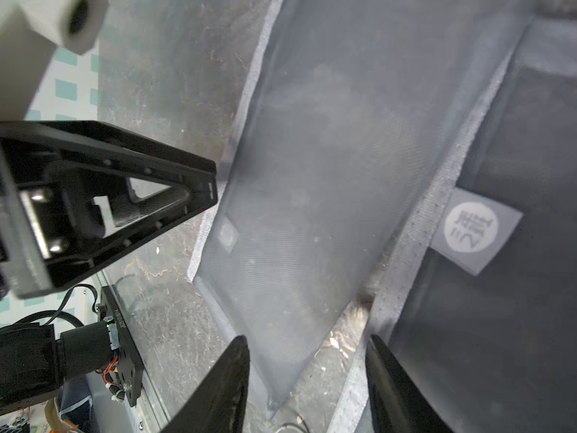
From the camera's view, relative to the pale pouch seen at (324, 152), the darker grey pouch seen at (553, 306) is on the right.
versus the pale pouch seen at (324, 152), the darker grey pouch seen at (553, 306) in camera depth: closer
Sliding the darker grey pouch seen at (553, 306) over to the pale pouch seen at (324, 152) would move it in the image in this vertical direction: up.
